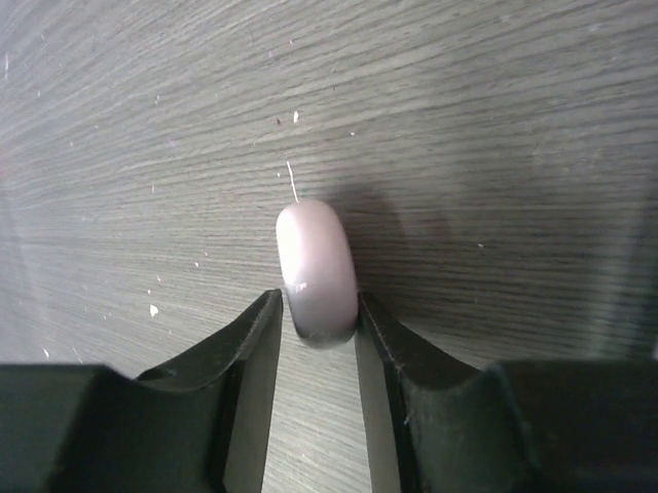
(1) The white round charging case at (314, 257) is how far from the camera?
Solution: 4.5 inches.
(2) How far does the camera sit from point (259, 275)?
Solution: 7.2 inches.
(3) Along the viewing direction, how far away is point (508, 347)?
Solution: 4.7 inches.
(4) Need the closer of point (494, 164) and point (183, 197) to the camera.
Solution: Point (494, 164).
